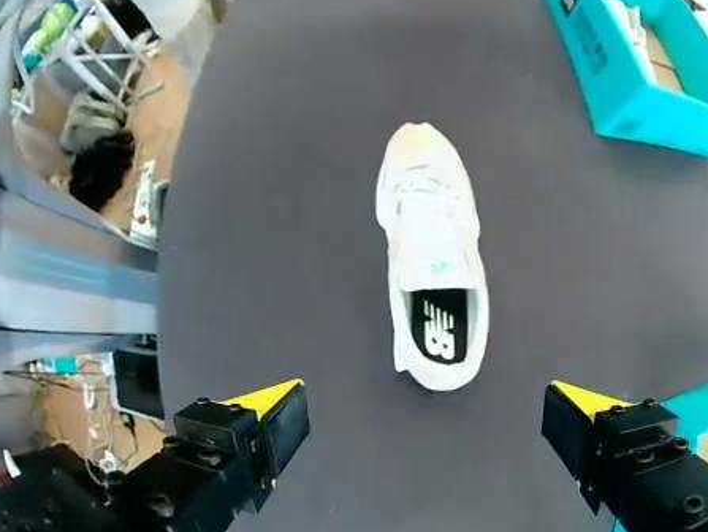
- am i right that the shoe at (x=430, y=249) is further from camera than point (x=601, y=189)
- no
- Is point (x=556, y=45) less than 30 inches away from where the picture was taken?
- yes
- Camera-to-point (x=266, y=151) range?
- roughly 17.1 inches
